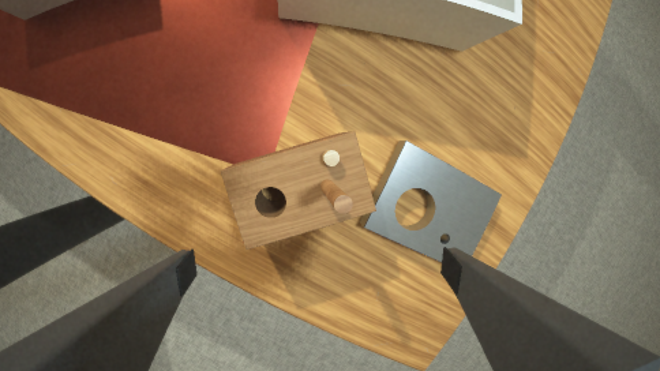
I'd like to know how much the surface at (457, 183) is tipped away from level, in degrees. Approx. 0 degrees
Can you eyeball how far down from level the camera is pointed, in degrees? Approx. 80 degrees
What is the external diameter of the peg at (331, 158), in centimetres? Approx. 1 centimeter
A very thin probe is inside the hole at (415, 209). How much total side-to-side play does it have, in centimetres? Approx. 3 centimeters
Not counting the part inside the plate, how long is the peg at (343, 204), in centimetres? Approx. 6 centimeters
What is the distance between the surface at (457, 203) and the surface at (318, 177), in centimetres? Approx. 13 centimeters
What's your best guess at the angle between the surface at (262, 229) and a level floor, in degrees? Approx. 0 degrees
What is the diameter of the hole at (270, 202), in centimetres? Approx. 2 centimeters
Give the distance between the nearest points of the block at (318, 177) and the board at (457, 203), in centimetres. Approx. 1 centimeter
